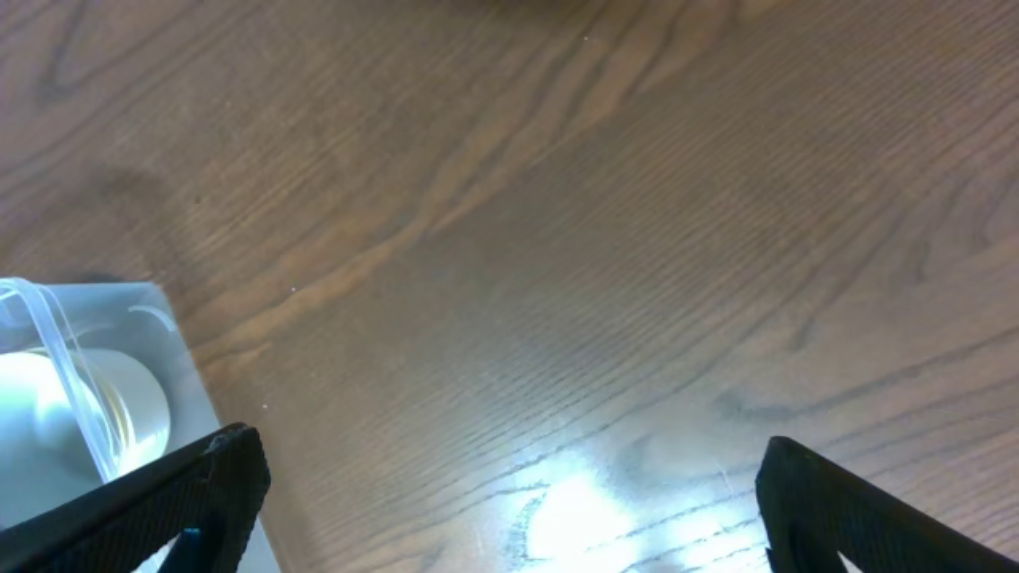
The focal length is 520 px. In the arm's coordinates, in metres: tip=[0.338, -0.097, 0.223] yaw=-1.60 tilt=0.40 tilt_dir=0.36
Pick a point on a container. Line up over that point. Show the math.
Container: at (118, 408)
Where the gripper would land: (565, 317)
Offset right in the picture ≈ -0.244 m
Offset up in the picture ≈ -0.048 m
Picture right, in the arm's axes = (cos(yaw), sin(yaw)) = (cos(-1.60), sin(-1.60)) = (-0.029, -1.000)
Picture up, in the arm's axes = (-sin(yaw), cos(yaw)) = (1.000, -0.029)
Move = offset right × picture right + offset up × picture up = -0.244 × (-0.029, -1.000) + (-0.048) × (1.000, -0.029) = (-0.041, 0.245) m
Target = tip + move = (0.338, -0.097) + (-0.041, 0.245) = (0.297, 0.148) m
Length of the move = √((-0.041)² + 0.245²) = 0.248 m
Lined up before moving (within 0.02 m)? 0.248 ≥ 0.02, so no
